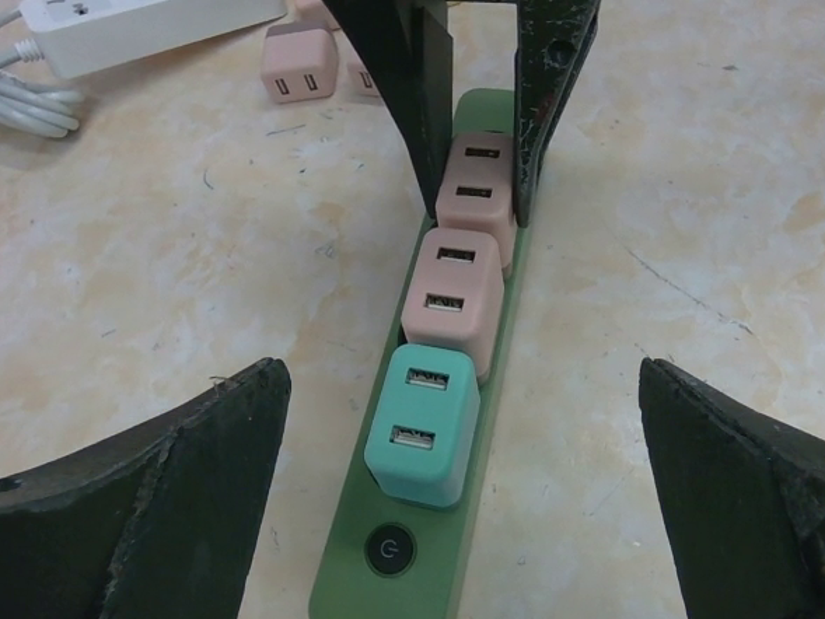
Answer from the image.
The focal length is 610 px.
If the picture loses rows of pixels from its top, does the small pink block at 453,304 outlast the teal plug?

no

Which is safer from a crop that removes the top part of the photo, the teal plug or the green socket strip?

the green socket strip

